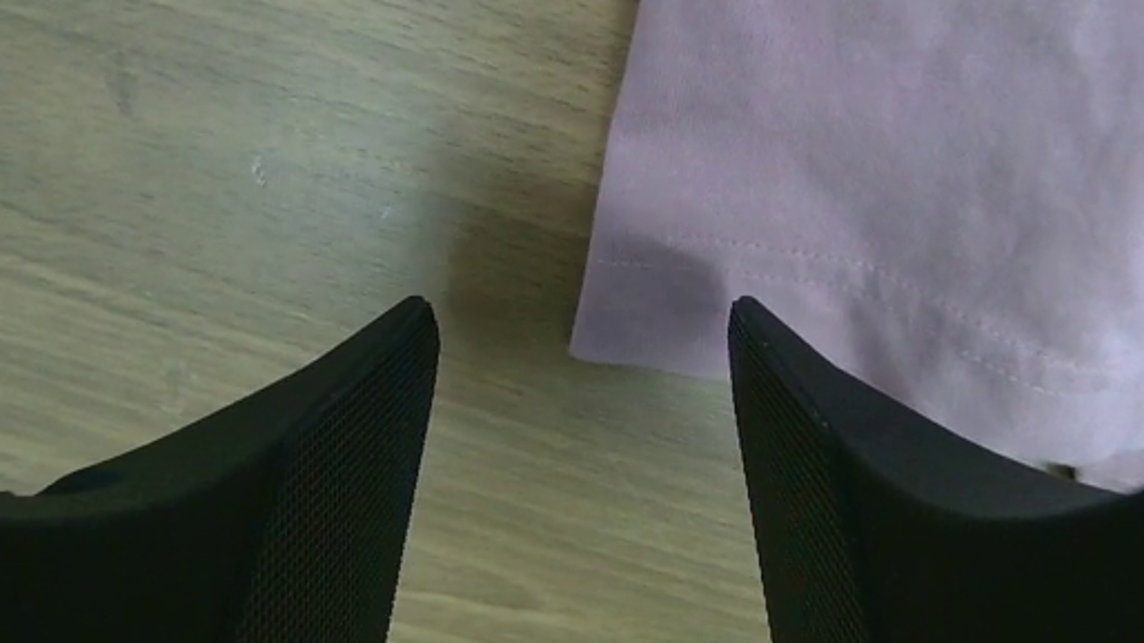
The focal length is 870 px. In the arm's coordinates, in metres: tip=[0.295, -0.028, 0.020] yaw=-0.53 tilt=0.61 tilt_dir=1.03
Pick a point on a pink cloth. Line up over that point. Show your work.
Pink cloth: pixel (971, 101)
Where the gripper would land: (581, 286)
Gap right in the image: about 0.067 m
Gap up in the image: about 0.034 m
Image right, in the arm's axes = (cos(yaw), sin(yaw)) = (cos(-0.53), sin(-0.53)) = (0.863, -0.506)
Image up, in the arm's axes = (-sin(yaw), cos(yaw)) = (0.506, 0.863)
Move = gap right * image right + gap up * image up = 0.067 * (0.863, -0.506) + 0.034 * (0.506, 0.863) = (0.075, -0.005) m
Target = tip + move = (0.295, -0.028) + (0.075, -0.005) = (0.370, -0.033) m
Length of the move = sqrt(0.075^2 + (-0.005)^2) = 0.075 m
Lined up before the move (within 0.02 m)? 0.075 >= 0.02, so no
